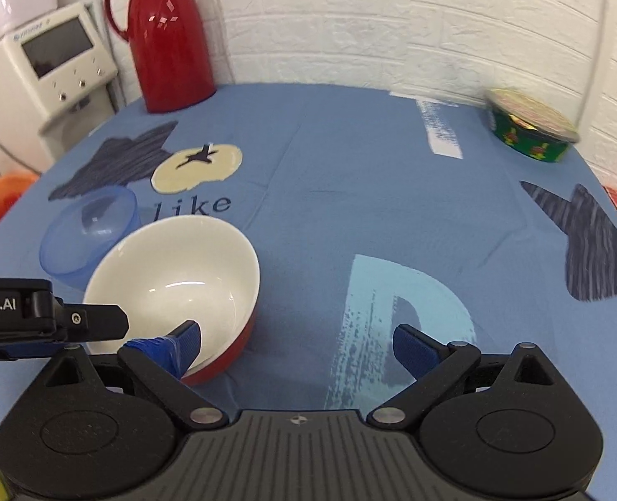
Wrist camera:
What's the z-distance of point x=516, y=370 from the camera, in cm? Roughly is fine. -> 7 centimetres
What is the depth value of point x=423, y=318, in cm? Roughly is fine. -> 19 centimetres
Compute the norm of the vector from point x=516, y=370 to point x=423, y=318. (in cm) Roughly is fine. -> 13 centimetres
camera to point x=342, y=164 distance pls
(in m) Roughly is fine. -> 0.31 metres
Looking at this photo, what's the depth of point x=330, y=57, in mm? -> 449 millimetres
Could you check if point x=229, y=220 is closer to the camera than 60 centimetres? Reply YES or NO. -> YES
